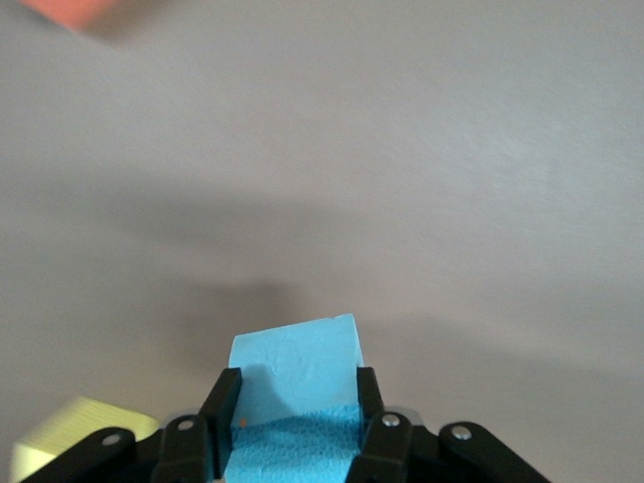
Give me the depth of the light blue block near (295, 377). I need it in cm. -> 14.7
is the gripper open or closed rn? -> Closed around an object
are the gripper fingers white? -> No, they're black
How do pixel (312, 217) and pixel (157, 432) compare, which is closer to the camera? -> pixel (157, 432)
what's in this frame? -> A black gripper holds a light blue block above a plain grey surface, with a yellow block at the lower left and part of an orange-red object at the top left.
